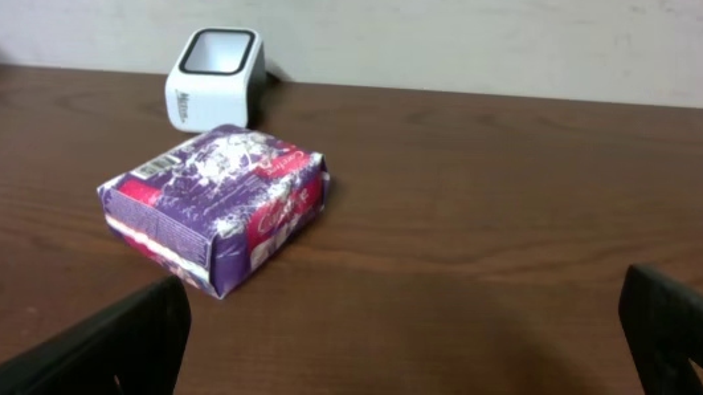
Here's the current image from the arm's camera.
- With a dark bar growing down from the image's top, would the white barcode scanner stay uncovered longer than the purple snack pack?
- no
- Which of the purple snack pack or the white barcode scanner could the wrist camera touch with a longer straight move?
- the white barcode scanner
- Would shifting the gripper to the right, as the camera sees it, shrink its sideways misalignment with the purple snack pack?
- no
